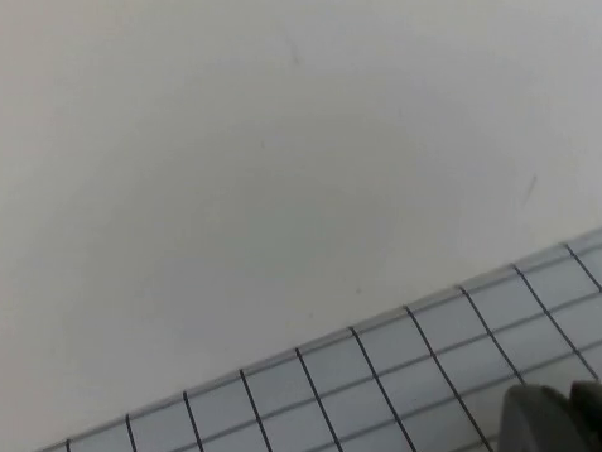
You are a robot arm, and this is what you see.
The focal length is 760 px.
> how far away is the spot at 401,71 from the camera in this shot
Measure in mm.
About 470 millimetres
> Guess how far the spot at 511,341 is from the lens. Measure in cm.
About 62.0 centimetres
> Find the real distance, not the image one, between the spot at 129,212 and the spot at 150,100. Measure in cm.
About 8.3 centimetres
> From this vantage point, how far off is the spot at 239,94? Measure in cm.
About 43.3 centimetres
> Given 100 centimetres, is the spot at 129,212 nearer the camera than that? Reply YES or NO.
YES
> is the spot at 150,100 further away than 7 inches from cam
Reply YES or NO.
YES
